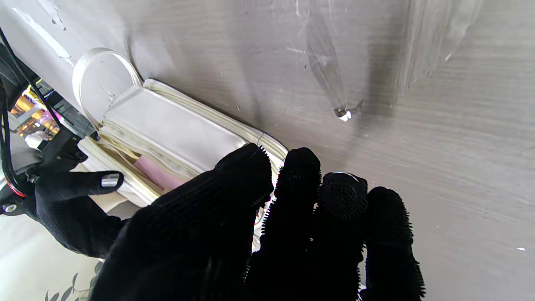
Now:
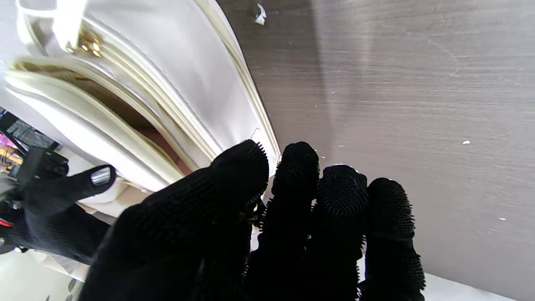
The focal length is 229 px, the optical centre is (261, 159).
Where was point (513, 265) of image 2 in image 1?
out of view
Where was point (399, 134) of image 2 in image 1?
[446, 222]
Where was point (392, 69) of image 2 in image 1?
[455, 178]
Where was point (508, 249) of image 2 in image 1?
out of view
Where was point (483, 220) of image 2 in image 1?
out of view
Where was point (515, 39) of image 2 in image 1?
out of view
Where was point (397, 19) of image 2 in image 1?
[471, 148]
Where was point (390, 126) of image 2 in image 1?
[438, 214]
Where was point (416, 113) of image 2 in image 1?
[469, 213]
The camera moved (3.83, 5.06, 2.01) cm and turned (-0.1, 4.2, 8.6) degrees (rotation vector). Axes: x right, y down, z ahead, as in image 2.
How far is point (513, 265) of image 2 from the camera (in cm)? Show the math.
Match in image 1: out of view, so can't triangulate
Estimated depth ≈ 29.2 cm
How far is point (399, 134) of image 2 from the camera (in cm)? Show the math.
Match in image 1: (446, 222)
Lens distortion: small
With the camera's turn undone = (446, 222) rotated by (0.1, -4.2, -8.6) degrees = (426, 193)
Shift in y = 193 - 134 = 59 px
Pixels from centre = 193 - 159 = 34 px
Depth = (focal length × move down - pixels from centre × move ahead) / shift = (229 × 5.06 - 34 × 2.01) / 59 = (1158.74 - 68.34) / 59 = 1090.4 / 59 = 18.5 cm
